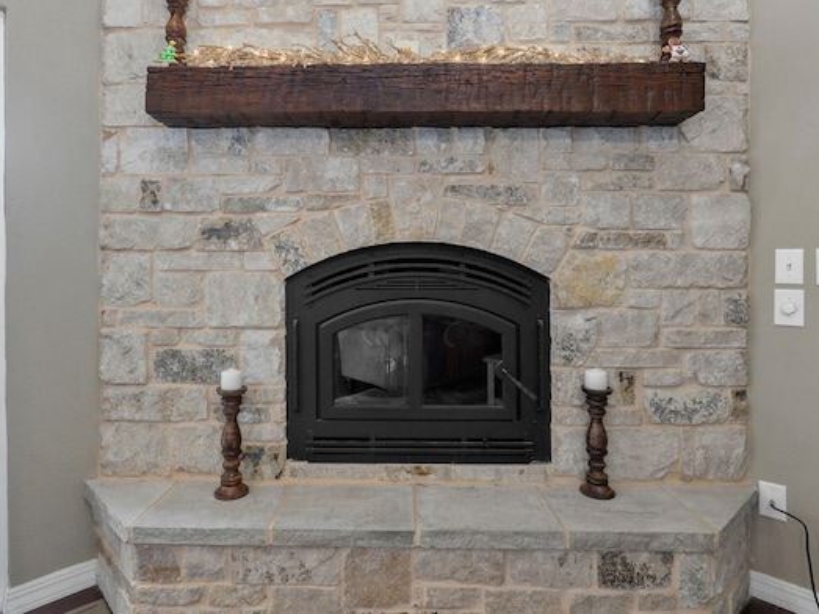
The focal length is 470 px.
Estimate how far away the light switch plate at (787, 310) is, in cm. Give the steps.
Endpoints: (789, 288), (789, 326)
Real size ≈ 13.4 cm
Apparent size = 326 − 288 = 38 px
Distance = focal length × real size / apparent size = 470 × 13.4 / 38 = 165.7 cm
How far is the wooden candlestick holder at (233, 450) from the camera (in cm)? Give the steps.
Endpoints: (231, 390), (230, 501)
Real size ≈ 38.6 cm
Apparent size = √((231 − 230)² + (501 − 390)²) = 111 px
Distance = focal length × real size / apparent size = 470 × 38.6 / 111 = 163.4 cm
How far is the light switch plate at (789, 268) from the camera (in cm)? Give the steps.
Endpoints: (790, 248), (790, 285)
Real size ≈ 12.9 cm
Apparent size = 285 − 248 = 37 px
Distance = focal length × real size / apparent size = 470 × 12.9 / 37 = 163.9 cm
